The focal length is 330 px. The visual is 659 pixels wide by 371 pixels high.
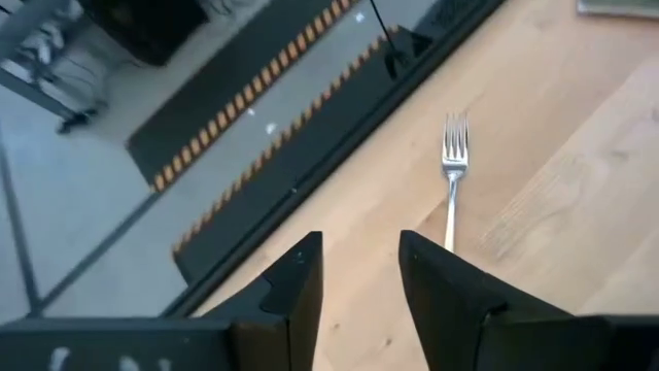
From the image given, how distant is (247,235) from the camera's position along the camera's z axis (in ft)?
1.269

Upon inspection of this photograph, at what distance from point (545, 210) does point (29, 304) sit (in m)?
2.265

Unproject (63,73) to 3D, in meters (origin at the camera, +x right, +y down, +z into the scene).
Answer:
(-1.933, -0.827, 2.370)

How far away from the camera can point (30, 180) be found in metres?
2.080

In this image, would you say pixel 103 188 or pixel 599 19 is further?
pixel 103 188

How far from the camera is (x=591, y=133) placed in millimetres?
308

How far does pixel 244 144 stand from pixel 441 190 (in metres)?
1.313

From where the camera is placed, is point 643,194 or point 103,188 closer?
point 643,194

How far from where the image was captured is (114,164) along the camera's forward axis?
6.112ft

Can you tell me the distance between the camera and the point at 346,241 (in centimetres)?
35.1

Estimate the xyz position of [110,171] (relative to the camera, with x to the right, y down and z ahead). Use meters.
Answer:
(-1.240, -0.096, 1.850)

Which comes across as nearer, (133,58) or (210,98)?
(210,98)

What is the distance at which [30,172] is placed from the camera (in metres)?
2.115

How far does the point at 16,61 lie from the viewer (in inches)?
80.52

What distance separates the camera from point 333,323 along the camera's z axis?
32.6 centimetres

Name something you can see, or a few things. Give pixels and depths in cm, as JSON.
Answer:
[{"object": "tines", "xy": [454, 144], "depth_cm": 34.8}]

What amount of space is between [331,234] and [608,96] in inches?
11.86

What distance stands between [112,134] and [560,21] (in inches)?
88.74
